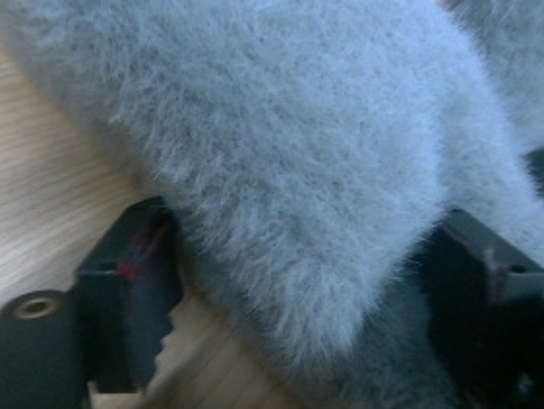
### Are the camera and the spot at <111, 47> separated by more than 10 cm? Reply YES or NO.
NO

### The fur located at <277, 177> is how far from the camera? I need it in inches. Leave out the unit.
3.2

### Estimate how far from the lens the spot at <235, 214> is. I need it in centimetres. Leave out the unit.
8.0

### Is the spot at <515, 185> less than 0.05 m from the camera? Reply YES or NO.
NO

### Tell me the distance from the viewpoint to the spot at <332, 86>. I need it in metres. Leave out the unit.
0.092

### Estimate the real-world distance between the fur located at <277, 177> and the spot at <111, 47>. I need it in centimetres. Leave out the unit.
3.9

